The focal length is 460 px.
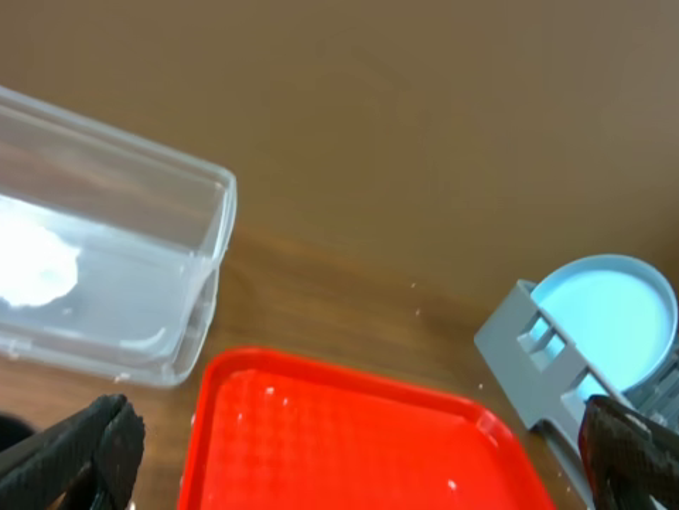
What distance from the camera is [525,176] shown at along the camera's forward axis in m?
0.639

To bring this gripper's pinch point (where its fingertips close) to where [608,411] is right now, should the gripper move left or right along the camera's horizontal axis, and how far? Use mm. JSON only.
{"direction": "right", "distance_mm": 46}

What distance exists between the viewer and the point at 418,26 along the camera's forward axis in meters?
0.527

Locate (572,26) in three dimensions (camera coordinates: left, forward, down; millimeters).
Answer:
(-285, 546, -280)

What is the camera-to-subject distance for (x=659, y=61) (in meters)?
0.581

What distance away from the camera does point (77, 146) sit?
41.9cm

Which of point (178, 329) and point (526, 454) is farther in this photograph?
point (526, 454)

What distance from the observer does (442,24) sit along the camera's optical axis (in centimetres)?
53.0

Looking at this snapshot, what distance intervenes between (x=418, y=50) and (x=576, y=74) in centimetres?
21.6

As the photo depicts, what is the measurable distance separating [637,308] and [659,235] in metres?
0.319

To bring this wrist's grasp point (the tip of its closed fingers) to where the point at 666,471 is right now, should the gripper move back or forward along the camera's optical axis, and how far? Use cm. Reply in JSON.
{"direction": "back", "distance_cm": 2.9}

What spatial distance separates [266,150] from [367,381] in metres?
0.311

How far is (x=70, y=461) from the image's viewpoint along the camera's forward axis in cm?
7.6

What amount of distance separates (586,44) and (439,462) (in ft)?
1.724

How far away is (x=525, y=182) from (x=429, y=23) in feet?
0.845

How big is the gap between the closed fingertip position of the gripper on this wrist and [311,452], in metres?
0.268

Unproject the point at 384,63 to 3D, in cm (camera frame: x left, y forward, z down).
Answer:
(-5.3, 54.2, -22.8)

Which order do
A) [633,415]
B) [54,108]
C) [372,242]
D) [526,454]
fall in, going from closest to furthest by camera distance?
[633,415]
[54,108]
[526,454]
[372,242]

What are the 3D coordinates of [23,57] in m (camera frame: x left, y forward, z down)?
(0.331, 0.494, -0.207)

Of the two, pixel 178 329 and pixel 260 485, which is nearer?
pixel 260 485

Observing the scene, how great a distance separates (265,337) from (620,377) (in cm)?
36.4

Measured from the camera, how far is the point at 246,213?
0.608m

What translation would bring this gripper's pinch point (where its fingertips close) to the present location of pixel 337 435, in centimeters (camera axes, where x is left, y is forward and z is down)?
(0.5, 26.8, 10.9)

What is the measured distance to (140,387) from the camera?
32.9cm

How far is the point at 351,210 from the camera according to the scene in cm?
62.8

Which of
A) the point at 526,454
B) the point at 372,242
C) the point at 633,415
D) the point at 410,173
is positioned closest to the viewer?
the point at 633,415

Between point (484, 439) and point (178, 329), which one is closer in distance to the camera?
point (178, 329)
